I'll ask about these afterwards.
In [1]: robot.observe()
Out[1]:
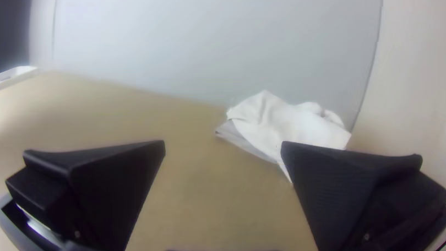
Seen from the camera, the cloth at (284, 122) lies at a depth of 38.6 centimetres.
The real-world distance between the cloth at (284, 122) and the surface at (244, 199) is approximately 18.8 centimetres.
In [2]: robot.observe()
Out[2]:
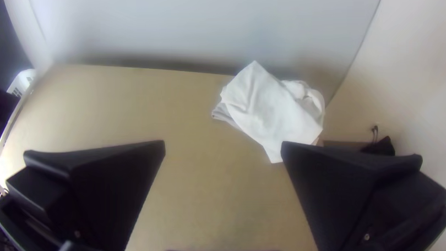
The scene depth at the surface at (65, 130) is 46.5 centimetres.
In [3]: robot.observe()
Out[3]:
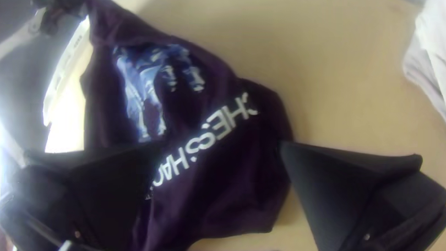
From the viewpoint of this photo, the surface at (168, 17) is 35.9 centimetres away.
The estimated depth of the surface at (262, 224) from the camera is 18.3 centimetres.
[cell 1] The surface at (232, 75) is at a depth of 72.5 centimetres.
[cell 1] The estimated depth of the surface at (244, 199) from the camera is 27.9 centimetres.
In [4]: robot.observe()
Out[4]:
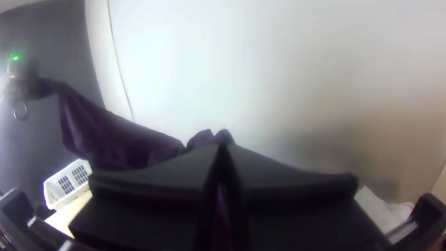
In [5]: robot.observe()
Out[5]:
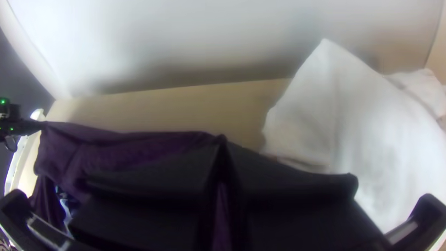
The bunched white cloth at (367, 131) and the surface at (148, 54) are 61.7 centimetres apart.
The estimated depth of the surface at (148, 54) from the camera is 55.9 centimetres.
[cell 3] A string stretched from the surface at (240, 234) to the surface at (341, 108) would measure 19.6 centimetres.
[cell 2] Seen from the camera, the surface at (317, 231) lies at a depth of 7.1 centimetres.
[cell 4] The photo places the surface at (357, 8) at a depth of 36.3 centimetres.
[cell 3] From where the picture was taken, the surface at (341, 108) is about 19.4 centimetres away.
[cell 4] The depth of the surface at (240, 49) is 63.5 centimetres.
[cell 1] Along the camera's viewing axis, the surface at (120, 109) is 45.9 centimetres out.
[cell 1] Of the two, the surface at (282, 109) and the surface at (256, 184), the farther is the surface at (282, 109).
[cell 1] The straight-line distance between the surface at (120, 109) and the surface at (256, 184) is 39.1 centimetres.
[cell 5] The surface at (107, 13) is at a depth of 42.8 centimetres.
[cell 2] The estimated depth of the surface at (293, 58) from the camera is 73.7 centimetres.
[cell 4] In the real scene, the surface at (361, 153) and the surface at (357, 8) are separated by 50.2 centimetres, point to point.
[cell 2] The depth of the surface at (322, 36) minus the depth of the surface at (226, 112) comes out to 11.1 centimetres.
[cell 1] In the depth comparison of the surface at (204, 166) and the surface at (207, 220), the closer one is the surface at (207, 220).
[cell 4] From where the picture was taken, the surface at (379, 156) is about 52.2 centimetres away.
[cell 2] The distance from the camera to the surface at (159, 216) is 37.8 centimetres.
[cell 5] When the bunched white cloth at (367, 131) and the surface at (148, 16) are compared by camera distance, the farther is the surface at (148, 16).
